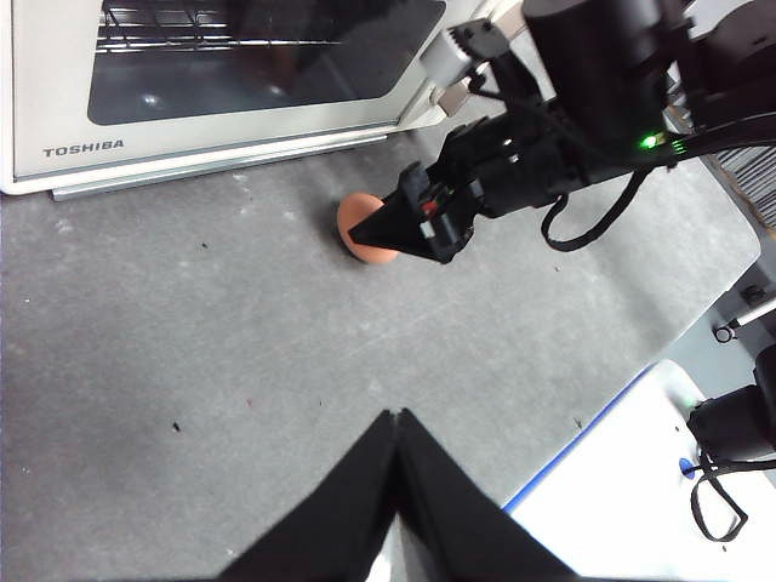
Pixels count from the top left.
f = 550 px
How far is the egg from where the fingertips are? (in cm) Use a full sentence.

The separation between the fingertips and the egg measures 30.6 centimeters.

Give the two-axis move, ignoring depth, that centers the gripper on the oven. (in cm) Use a full sentence.

The lateral and vertical move bringing the gripper in line with the oven is 13.9 centimeters to the left and 6.7 centimeters up.

Robot self-check: advance 10 centimeters in gripper direction; still short of the oven?

yes

